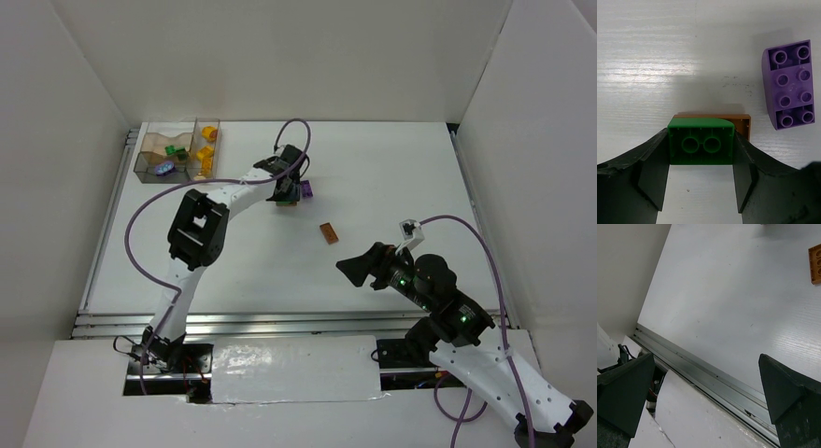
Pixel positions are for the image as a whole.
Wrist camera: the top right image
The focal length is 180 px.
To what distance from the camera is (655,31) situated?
0.472ft

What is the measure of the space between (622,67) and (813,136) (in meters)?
0.178

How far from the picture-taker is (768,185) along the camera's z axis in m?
0.058

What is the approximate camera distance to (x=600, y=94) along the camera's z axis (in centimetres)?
15.7

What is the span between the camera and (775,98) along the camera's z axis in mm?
140

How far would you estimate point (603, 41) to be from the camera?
0.146m

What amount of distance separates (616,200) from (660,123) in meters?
0.104

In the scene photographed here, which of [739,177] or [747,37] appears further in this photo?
[747,37]

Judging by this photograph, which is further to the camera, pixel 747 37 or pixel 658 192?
pixel 747 37

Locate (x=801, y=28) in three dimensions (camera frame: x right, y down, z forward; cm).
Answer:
(7.3, -6.6, 14.3)

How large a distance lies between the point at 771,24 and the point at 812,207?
138 mm

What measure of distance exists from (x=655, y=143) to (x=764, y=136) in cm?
9.9

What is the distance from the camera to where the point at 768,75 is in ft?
0.452

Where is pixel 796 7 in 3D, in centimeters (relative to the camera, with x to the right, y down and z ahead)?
(6.7, -8.0, 13.9)

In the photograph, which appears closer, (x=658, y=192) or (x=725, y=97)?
(x=658, y=192)

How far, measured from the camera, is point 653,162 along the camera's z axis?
0.333 ft

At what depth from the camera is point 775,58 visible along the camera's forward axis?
129mm
